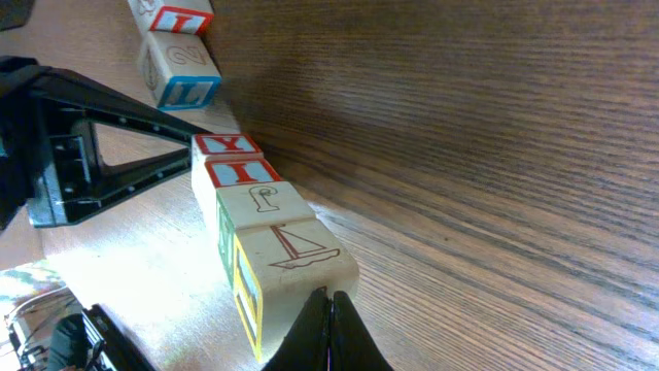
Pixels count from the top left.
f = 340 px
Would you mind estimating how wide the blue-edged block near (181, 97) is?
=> roughly 2.9 cm
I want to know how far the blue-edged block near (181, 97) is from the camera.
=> roughly 19.0 cm
